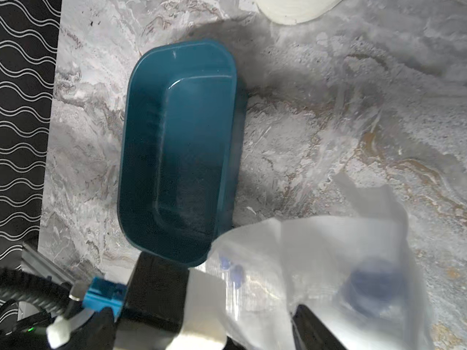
1. So how far away from us is the white tape roll in this picture?
1: 0.275 meters 2: 0.194 meters
1
2. L/R offset to the white tape roll from the tips?
1: 0.096 meters to the right 2: 0.096 meters to the left
1
